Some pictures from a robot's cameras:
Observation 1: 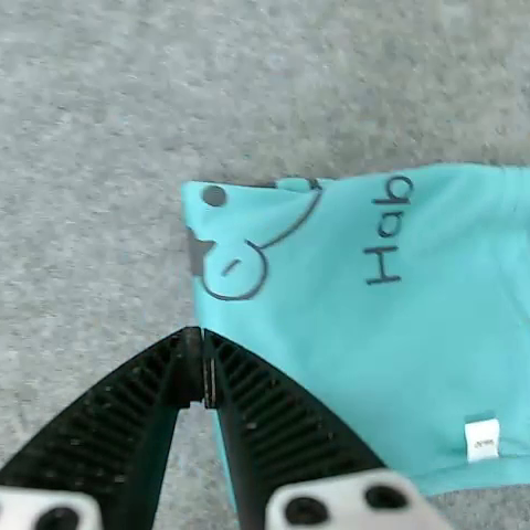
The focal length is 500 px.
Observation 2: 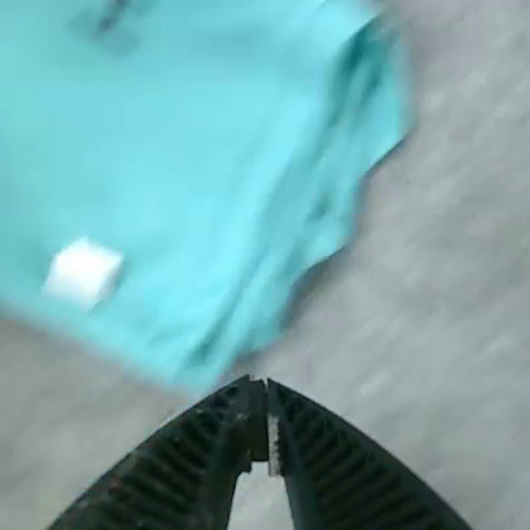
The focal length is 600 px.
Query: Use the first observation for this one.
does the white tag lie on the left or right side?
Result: right
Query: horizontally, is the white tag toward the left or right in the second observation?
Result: left
